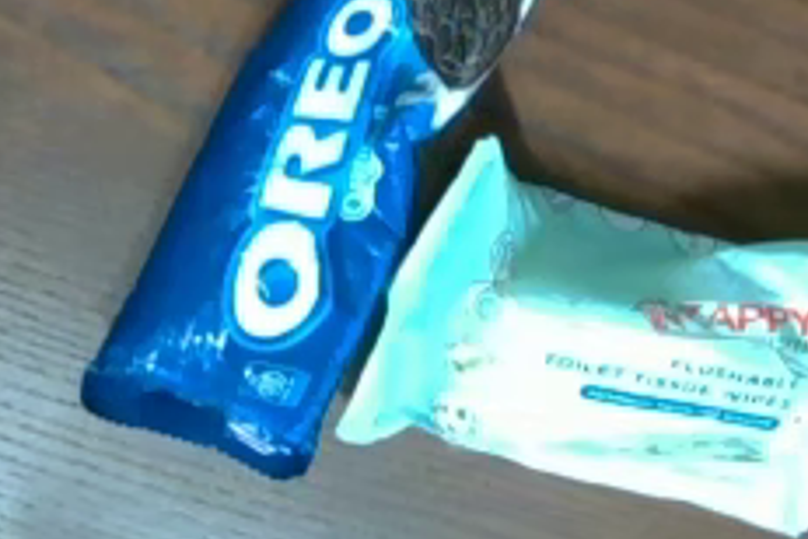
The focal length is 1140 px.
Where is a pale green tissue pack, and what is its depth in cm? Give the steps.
Location: (627, 355)
Edges: (588, 482), (651, 224)
Span in pixels = sqrt((651 - 588)**2 + (482 - 224)**2) = 266 px
Physical span ~ 6.5 cm
Depth = focal length * physical span / span in pixels = 1140 * 6.5 / 266 = 27.9 cm
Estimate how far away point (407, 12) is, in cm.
26.4
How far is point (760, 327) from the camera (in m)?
0.26
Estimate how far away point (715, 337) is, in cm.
26.3
